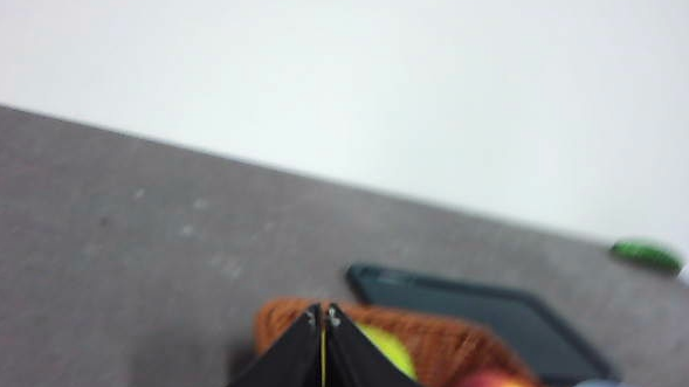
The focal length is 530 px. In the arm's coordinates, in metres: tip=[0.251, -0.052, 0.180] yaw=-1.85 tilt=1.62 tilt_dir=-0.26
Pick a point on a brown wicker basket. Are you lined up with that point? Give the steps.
Brown wicker basket: at (448, 349)
Spot straight below the gripper: below the picture
Error right in the picture ≈ 0.136 m
Error up in the picture ≈ 0.230 m
Picture right, in the arm's axes = (cos(yaw), sin(yaw)) = (cos(-1.85), sin(-1.85)) = (-0.276, -0.961)
Picture up, in the arm's axes = (-sin(yaw), cos(yaw)) = (0.961, -0.276)
Move = error right × picture right + error up × picture up = 0.136 × (-0.276, -0.961) + 0.230 × (0.961, -0.276) = (0.183, -0.194) m
Target = tip + move = (0.251, -0.052) + (0.183, -0.194) = (0.434, -0.246) m
Length of the move = √(0.183² + (-0.194)²) = 0.267 m
Lined up (within 0.02 m)? 0.267 ≥ 0.02, so no
